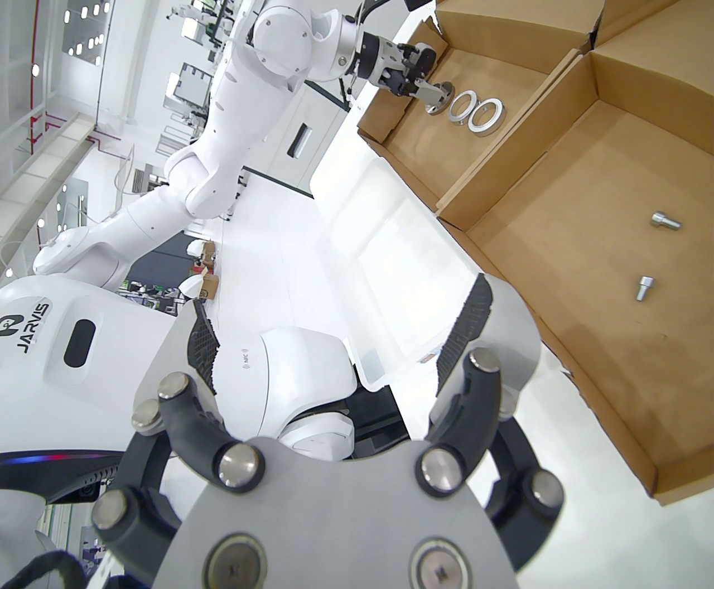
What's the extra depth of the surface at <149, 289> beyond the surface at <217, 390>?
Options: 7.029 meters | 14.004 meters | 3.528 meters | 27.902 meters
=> 3.528 meters
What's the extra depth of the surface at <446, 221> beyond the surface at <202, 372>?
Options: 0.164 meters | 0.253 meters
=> 0.253 meters
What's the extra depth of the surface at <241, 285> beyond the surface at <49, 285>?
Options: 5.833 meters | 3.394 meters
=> 3.394 meters
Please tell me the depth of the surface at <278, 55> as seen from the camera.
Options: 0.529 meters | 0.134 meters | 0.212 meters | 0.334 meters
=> 0.334 meters
